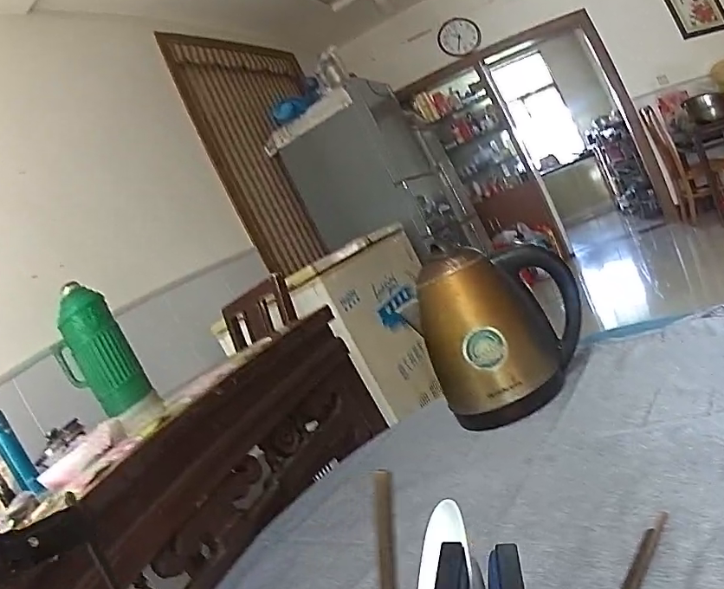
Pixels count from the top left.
[INFO] farther from camera (the surface at 296,548 vs the surface at 588,137): The surface at 588,137.
[INFO] farther from camera (the surface at 681,355 vs the surface at 249,242): The surface at 249,242.
[INFO] lens-to-surface at 294,19 distance: 12.6 ft.
[INFO] the surface at 323,160 depth: 10.6 ft.
[INFO] viewer distance to the surface at 362,193: 10.5 ft.
